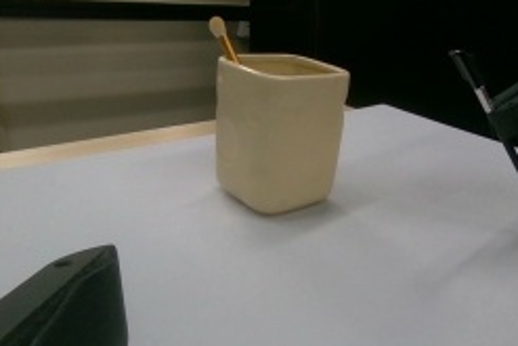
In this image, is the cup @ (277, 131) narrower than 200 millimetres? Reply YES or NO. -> YES
